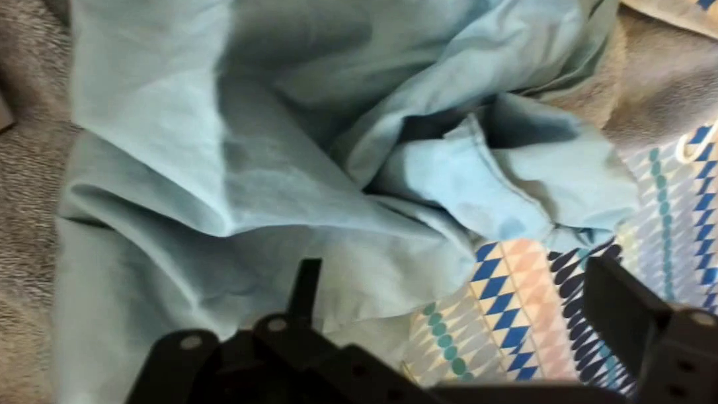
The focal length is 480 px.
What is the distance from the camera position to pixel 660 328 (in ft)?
0.393

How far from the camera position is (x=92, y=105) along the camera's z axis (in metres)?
0.191

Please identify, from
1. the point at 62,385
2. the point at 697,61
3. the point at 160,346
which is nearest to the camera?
the point at 160,346

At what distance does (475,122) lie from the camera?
245mm

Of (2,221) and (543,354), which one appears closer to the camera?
(2,221)

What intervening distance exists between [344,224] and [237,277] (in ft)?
0.205

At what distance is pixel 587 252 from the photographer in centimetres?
54.7

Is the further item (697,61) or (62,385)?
(697,61)

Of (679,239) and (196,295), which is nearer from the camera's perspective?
(196,295)

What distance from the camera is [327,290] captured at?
300 millimetres

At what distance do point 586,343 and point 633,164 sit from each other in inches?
9.32

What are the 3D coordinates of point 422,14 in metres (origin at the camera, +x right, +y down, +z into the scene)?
(0.035, -0.104, 0.270)

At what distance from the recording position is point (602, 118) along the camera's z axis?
0.382 metres

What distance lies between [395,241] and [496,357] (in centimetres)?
31.8

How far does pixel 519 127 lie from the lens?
27.0 cm

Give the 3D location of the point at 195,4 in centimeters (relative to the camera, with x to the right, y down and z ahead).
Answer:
(-6.5, -7.8, 19.5)

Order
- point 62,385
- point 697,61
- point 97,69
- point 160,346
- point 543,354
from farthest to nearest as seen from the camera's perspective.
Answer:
1. point 543,354
2. point 697,61
3. point 62,385
4. point 97,69
5. point 160,346

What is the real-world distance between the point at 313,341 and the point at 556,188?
0.182m

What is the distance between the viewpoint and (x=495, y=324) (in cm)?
52.5

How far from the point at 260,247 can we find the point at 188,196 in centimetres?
6.3

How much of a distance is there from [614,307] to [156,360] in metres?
0.122

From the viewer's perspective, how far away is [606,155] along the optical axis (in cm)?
23.6

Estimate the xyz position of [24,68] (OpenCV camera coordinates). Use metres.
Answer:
(-0.141, -0.056, 0.208)
